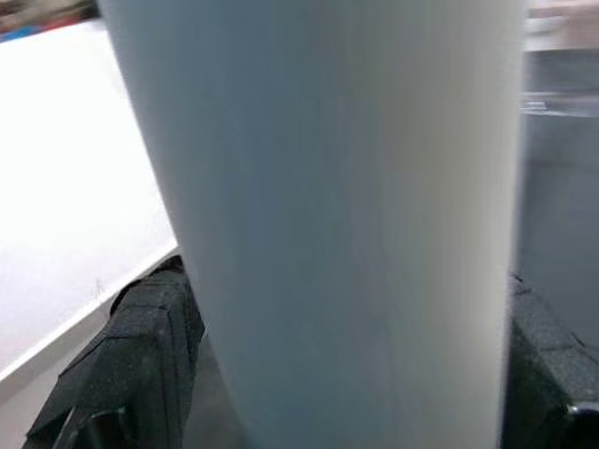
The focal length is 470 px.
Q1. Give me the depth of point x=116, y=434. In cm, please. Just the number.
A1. 5.9

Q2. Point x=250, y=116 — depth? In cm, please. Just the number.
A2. 5.2

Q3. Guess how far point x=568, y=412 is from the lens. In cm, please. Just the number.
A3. 6.0

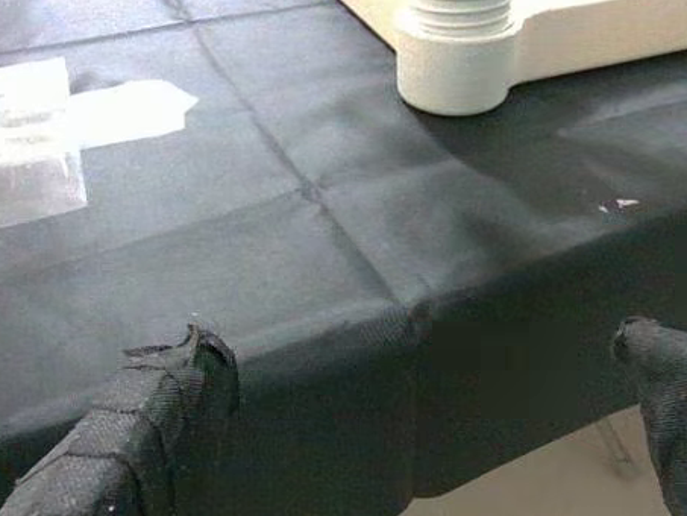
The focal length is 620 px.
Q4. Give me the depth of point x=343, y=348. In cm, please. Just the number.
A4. 20.2

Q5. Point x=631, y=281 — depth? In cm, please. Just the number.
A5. 23.6

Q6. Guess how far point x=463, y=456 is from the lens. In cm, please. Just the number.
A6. 24.4

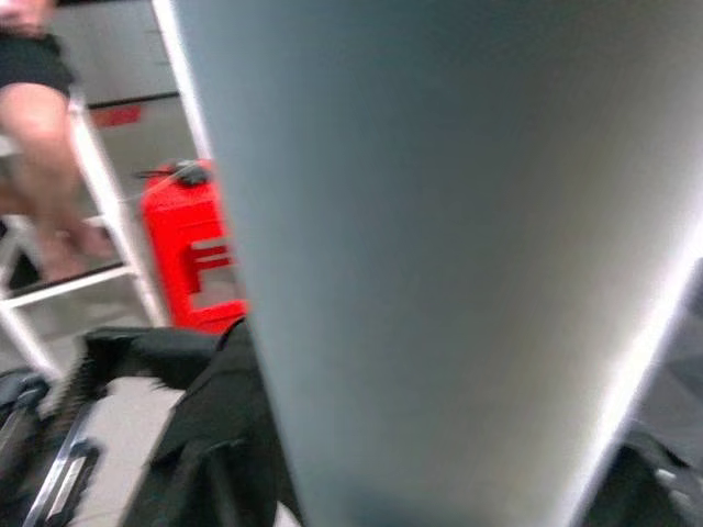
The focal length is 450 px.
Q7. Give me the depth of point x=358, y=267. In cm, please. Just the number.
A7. 4.4

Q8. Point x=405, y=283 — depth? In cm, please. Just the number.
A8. 4.4

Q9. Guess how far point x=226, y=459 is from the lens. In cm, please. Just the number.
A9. 6.1

